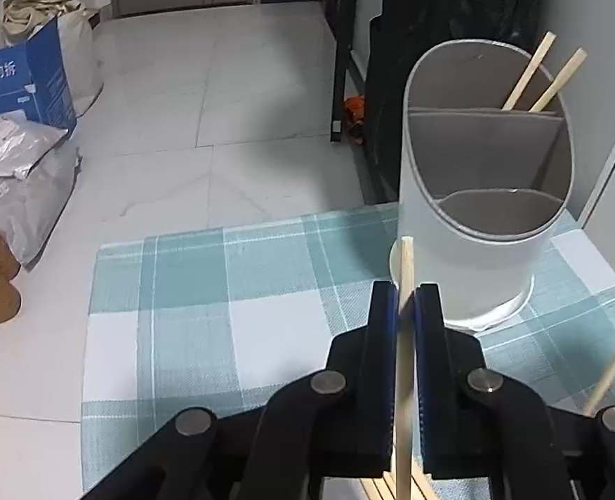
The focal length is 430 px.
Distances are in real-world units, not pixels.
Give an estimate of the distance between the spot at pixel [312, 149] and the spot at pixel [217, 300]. Straight line: 91.1 cm.
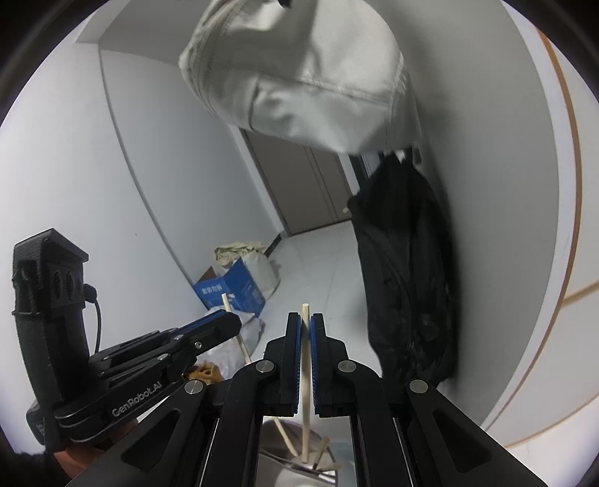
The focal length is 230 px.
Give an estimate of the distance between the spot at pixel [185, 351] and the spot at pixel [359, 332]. Straight line: 101.5 cm.
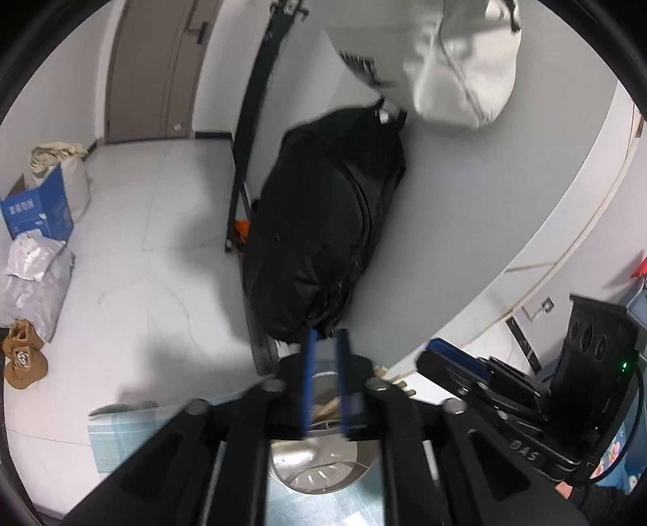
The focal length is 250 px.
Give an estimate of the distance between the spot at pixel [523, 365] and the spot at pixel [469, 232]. Straight line: 174.7 cm.
